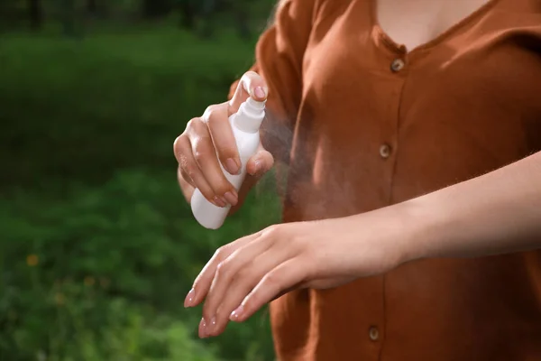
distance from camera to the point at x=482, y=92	98.5 centimetres
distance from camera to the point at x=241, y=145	91.8 centimetres
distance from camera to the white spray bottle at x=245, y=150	92.2 centimetres
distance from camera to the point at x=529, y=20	97.3 centimetres
